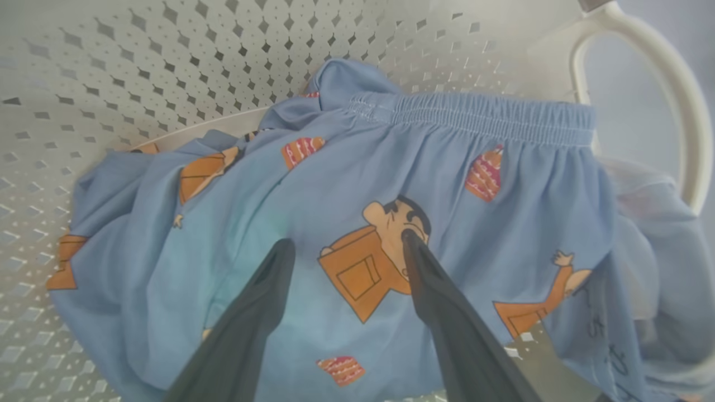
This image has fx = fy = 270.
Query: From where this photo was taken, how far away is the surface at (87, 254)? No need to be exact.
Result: 13 cm
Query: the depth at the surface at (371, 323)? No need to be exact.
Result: 11 cm
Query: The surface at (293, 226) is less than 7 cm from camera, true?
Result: no
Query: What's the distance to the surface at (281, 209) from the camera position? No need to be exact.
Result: 11 cm
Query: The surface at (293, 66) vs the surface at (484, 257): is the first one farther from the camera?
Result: yes
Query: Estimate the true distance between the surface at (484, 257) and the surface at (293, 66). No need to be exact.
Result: 15 cm
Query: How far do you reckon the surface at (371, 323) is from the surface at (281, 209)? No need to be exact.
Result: 6 cm
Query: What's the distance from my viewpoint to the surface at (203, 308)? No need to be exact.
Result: 11 cm
